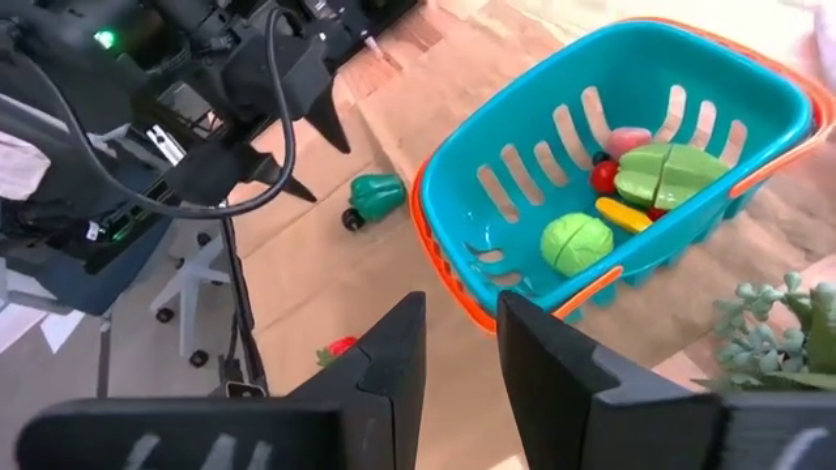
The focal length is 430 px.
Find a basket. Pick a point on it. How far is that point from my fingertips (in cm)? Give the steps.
Where the fingertips would meet: pixel (468, 307), depth ≈ 10.9 cm
Basket: pixel (648, 54), depth ≈ 31.5 cm
Forward = object depth - fingertip depth = 31.5 - 10.9 = 20.6 cm
Right of the fingertips ≈ 15.5 cm
Down from the fingertips ≈ -15.3 cm
Total distance = sqrt(forward^2 + right^2 + down^2) = sqrt(20.6^2 + 15.5^2 + (-15.3)^2) = 30.0 cm
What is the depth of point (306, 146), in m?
0.599
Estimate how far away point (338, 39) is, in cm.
66.5
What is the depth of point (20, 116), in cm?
140.7
